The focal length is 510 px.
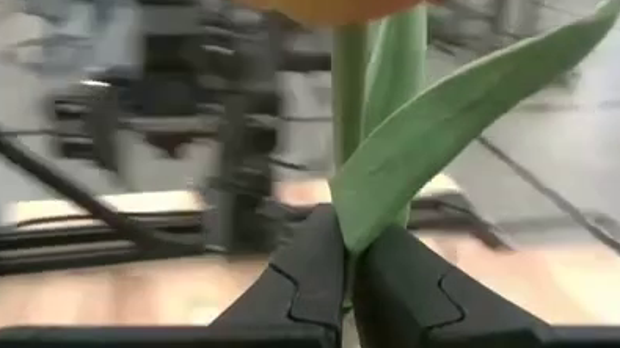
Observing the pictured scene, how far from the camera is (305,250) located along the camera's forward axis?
8.2 centimetres

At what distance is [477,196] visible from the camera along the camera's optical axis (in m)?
2.561

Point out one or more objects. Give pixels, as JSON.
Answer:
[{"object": "leaf", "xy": [466, 99]}]

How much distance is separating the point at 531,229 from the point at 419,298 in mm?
2487

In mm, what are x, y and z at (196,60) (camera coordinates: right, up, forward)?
(-93, 94, 412)

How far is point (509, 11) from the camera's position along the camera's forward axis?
177.23 inches

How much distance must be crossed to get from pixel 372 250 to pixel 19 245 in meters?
0.757

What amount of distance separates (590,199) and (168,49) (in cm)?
266.0

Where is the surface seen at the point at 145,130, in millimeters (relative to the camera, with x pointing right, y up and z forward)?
(-131, 35, 400)

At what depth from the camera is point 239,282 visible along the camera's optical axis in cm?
70.3

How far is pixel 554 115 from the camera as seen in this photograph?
3.474 metres

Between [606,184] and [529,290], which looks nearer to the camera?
[529,290]

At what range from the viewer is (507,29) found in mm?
4554

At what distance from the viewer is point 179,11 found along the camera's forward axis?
0.404 metres

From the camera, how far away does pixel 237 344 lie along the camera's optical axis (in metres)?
0.036

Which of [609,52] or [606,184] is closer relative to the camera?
[606,184]

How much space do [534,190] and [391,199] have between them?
2809mm

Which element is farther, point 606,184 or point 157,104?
point 606,184
